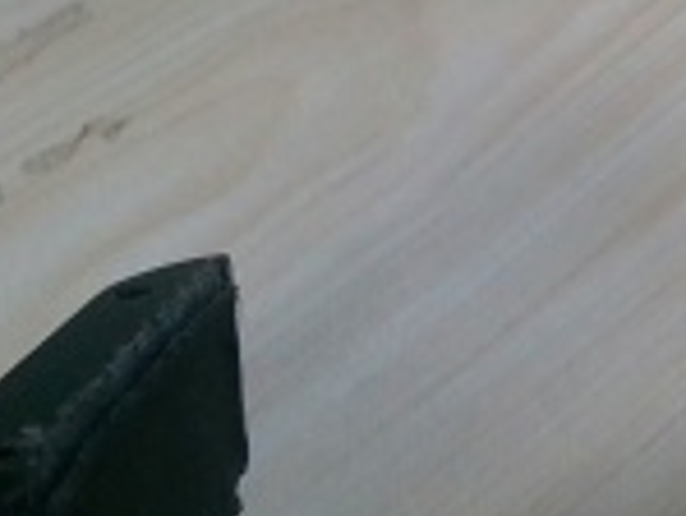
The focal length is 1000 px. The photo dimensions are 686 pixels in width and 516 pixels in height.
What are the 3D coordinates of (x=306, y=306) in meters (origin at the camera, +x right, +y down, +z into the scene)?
(-0.005, 0.008, 0.165)

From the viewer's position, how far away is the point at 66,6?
0.656 ft

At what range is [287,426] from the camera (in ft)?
0.518

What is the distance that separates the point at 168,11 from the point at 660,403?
0.379ft

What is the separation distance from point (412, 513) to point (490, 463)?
0.014m

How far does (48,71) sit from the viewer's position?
0.194 metres

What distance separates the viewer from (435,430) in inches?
6.03

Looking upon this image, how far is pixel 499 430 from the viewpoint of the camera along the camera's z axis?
151 mm

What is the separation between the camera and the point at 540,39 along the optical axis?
180 mm

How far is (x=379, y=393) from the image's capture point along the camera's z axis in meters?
0.157

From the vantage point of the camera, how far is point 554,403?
15.2cm

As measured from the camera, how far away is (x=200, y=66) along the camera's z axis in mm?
189

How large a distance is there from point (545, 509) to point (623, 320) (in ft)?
0.106

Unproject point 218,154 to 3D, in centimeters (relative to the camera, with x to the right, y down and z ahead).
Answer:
(-2.0, -1.8, 18.1)

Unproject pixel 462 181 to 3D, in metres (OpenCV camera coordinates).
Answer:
(0.021, -0.013, 0.170)

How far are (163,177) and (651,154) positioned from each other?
0.275 feet
